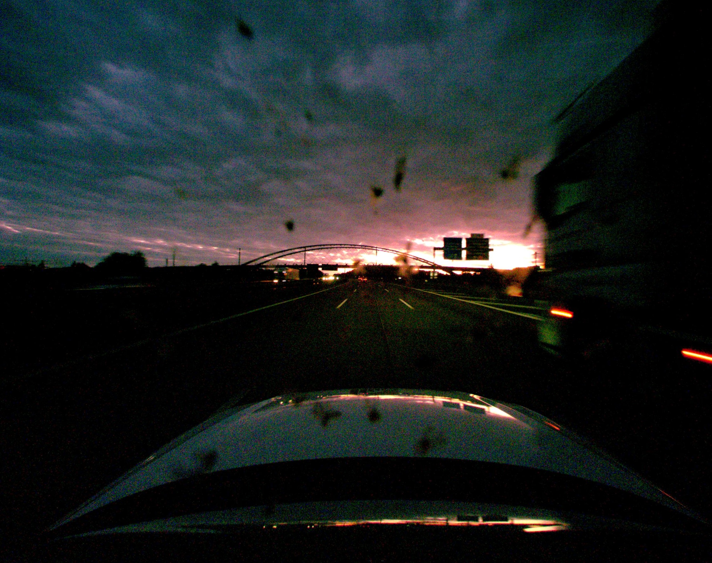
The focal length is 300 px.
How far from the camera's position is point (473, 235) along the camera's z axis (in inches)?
2441

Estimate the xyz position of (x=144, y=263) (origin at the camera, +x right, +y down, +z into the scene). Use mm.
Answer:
(-42723, -3540, 63359)

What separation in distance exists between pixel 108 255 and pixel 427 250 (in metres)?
61.5

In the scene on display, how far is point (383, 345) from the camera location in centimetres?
677

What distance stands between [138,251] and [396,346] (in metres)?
72.5

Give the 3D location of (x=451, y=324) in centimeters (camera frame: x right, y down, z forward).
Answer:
(306, 133, 929)

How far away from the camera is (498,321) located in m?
9.60

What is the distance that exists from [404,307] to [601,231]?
38.1 ft

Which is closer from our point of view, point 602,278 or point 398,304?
point 602,278

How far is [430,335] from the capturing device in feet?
25.4

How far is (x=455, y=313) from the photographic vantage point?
39.7ft

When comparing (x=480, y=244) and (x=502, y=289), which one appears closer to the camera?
(x=502, y=289)

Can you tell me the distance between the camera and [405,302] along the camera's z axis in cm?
1739

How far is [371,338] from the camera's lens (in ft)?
24.7

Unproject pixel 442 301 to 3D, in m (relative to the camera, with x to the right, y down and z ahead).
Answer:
(5.29, 1.19, 17.79)

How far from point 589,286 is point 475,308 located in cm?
1071

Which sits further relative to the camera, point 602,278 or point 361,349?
point 361,349

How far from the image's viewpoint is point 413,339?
7289 millimetres

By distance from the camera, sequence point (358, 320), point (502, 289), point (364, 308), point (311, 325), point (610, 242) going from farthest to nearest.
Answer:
point (502, 289), point (364, 308), point (358, 320), point (311, 325), point (610, 242)

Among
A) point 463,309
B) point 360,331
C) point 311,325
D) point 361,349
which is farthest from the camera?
point 463,309

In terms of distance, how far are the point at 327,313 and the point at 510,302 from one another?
10.1 metres

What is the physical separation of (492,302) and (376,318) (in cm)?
894

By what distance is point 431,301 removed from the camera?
1798cm
